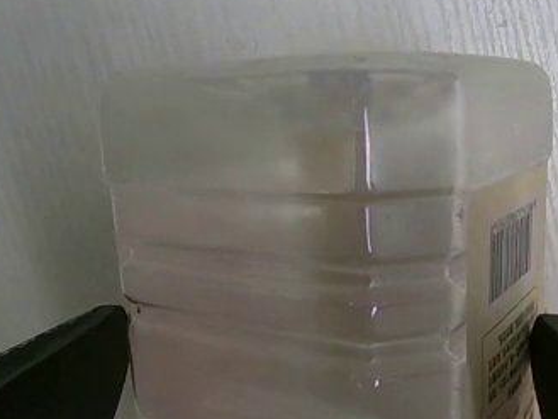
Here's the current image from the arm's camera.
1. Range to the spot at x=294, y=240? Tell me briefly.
The spot at x=294, y=240 lies at roughly 126 mm from the camera.
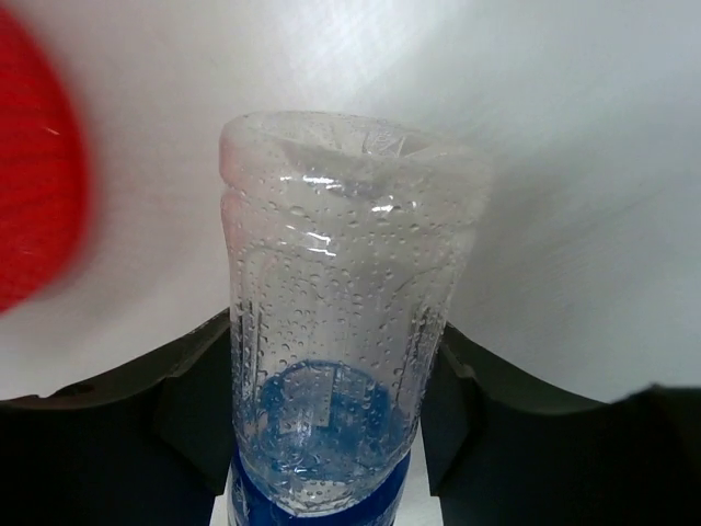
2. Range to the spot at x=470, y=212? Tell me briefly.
The spot at x=470, y=212 lies at roughly 185 mm from the camera.
